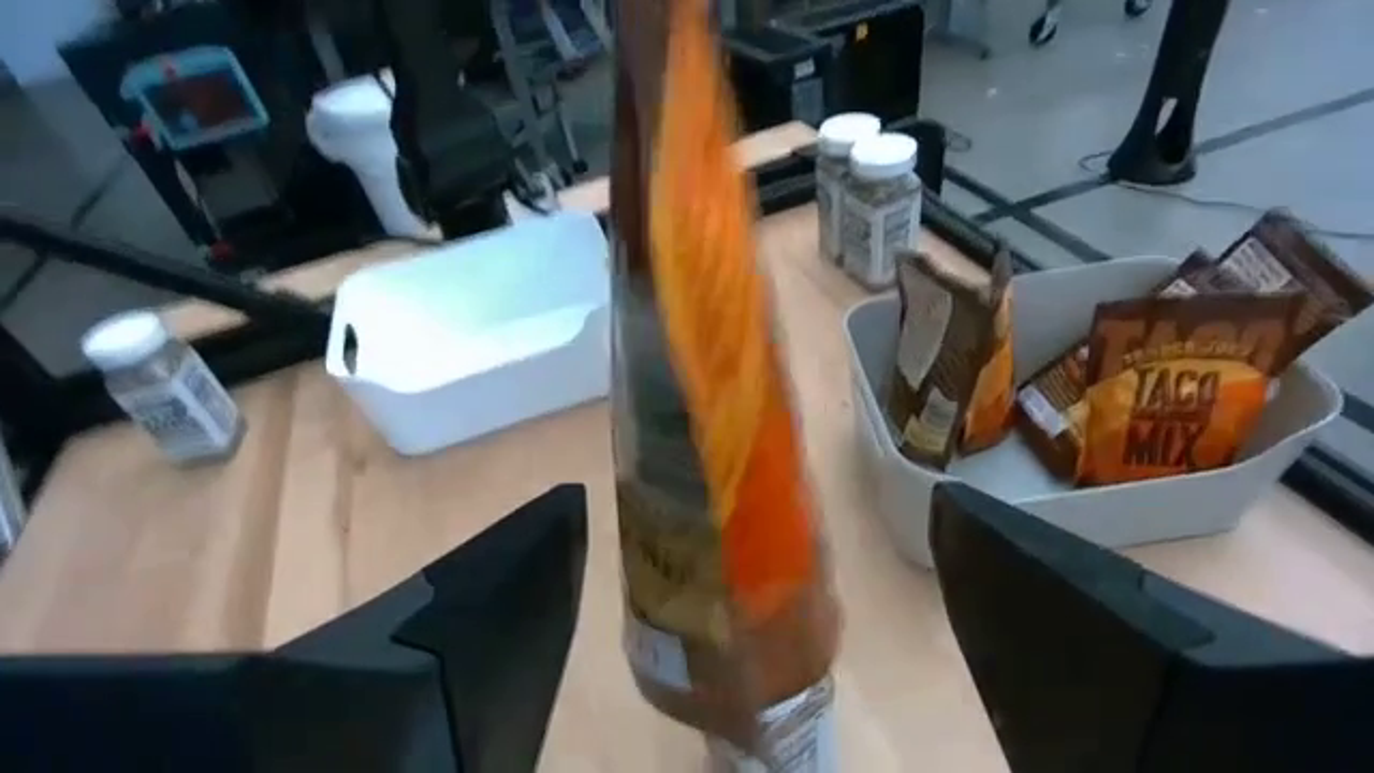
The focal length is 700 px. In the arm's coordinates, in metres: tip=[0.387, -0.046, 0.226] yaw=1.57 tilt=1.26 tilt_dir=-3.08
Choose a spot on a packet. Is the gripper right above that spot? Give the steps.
Packet: at (1186, 355)
Where the gripper would land: (758, 508)
Gap right in the picture: about 0.185 m
Gap up in the picture: about 0.174 m
Picture right, in the arm's axes = (cos(yaw), sin(yaw)) = (cos(1.57), sin(1.57)) = (0.001, 1.000)
Picture up, in the arm's axes = (-sin(yaw), cos(yaw)) = (-1.000, 0.001)
Move = gap right * picture right + gap up * picture up = 0.185 * (0.001, 1.000) + 0.174 * (-1.000, 0.001) = (-0.174, 0.185) m
Target = tip + move = (0.387, -0.046) + (-0.174, 0.185) = (0.213, 0.139) m
Length of the move = sqrt((-0.174)^2 + 0.185^2) = 0.254 m
Lined up (within 0.02 m)? 0.254 >= 0.02, so no
